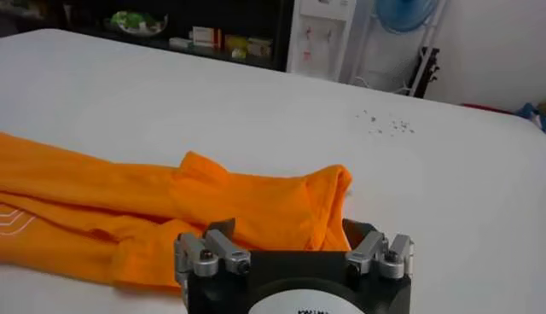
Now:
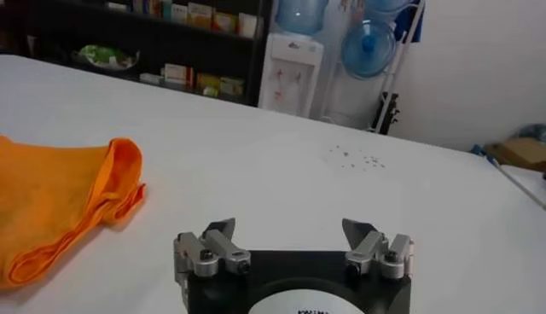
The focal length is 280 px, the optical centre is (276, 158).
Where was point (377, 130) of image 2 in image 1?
[413, 90]
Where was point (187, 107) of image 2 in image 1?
[214, 74]
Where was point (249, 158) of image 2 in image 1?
[274, 125]
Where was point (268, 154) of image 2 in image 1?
[293, 120]
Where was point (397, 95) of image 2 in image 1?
[437, 51]
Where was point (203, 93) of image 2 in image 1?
[231, 56]
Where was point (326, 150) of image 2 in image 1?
[353, 116]
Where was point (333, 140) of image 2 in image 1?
[360, 104]
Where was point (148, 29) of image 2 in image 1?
out of view
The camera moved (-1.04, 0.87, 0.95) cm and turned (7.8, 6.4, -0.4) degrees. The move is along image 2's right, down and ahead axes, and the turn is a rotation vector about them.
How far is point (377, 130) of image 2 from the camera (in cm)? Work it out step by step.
Same point in image 1: (413, 90)
Lens distortion: small
With the camera's turn undone = (413, 90) rotated by (-7.8, -6.4, 0.4) degrees = (374, 132)
Disparity in x = 374 - 377 = -3 px, too small to triangulate
Estimated depth ≈ 160.0 cm
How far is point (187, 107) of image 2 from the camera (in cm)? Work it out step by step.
Same point in image 1: (214, 74)
Lens distortion: small
With the camera's turn undone = (214, 74) rotated by (-7.8, -6.4, 0.4) degrees = (183, 112)
Disparity in y = 112 - 107 = 5 px, too small to triangulate
Estimated depth ≈ 60.1 cm
